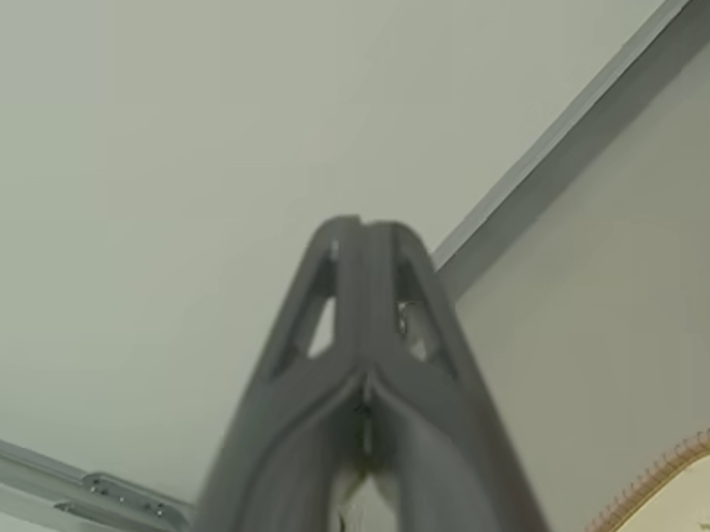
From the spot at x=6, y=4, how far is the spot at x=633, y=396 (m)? 0.647
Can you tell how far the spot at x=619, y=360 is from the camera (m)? 0.784
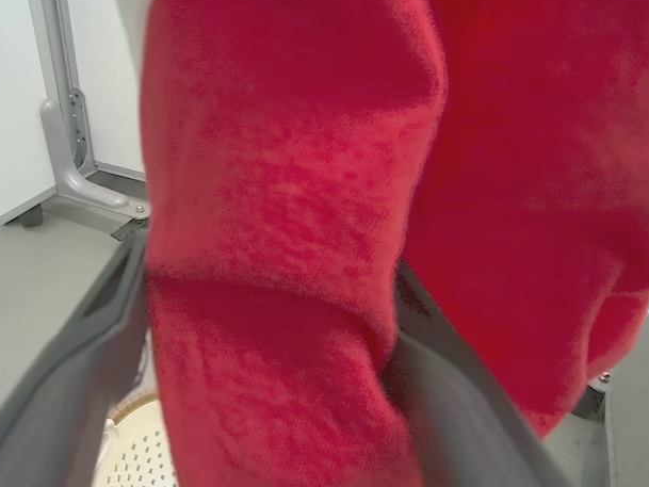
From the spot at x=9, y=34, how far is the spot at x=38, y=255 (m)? 0.395
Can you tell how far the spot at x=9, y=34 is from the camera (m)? 0.746
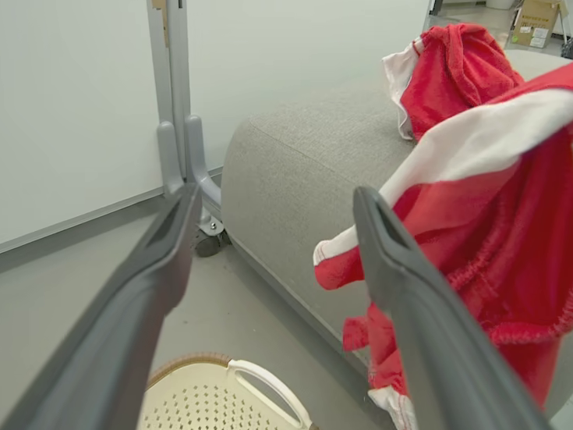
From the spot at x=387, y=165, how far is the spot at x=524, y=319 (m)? 0.330
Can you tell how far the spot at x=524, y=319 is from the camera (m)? 0.181
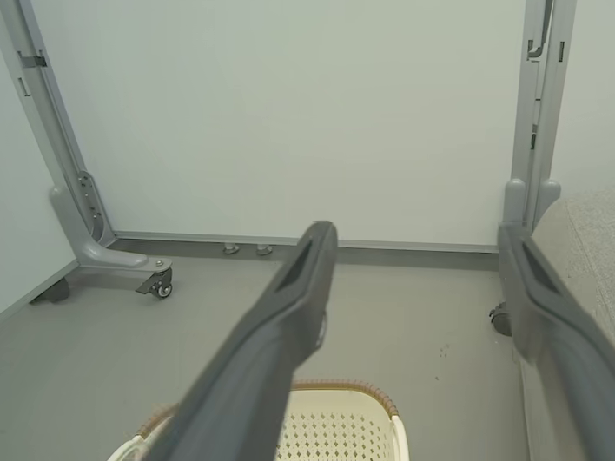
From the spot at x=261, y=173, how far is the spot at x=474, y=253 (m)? 0.529
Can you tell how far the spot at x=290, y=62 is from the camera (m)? 0.816
